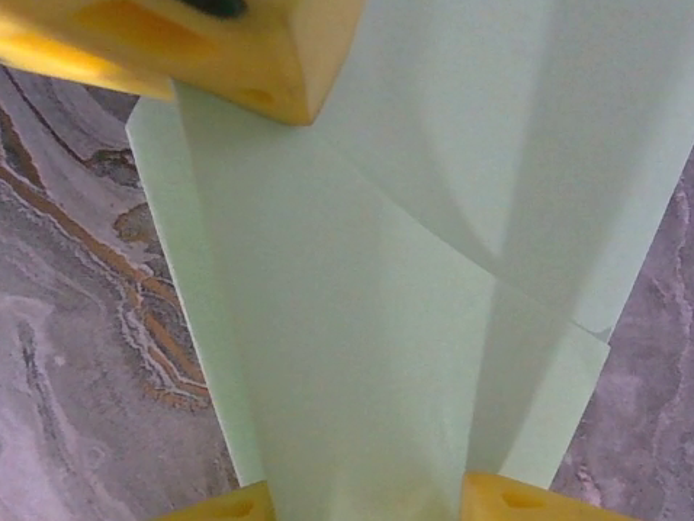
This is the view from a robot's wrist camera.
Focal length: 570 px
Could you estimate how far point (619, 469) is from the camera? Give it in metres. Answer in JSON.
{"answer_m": 0.101}
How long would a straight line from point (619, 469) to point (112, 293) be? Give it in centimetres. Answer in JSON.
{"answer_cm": 9.7}
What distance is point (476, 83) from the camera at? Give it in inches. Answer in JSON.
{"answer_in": 4.2}
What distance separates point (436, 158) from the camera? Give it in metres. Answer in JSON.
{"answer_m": 0.102}
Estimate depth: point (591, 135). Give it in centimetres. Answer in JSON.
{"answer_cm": 10.7}
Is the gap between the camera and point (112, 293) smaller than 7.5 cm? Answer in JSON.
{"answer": false}
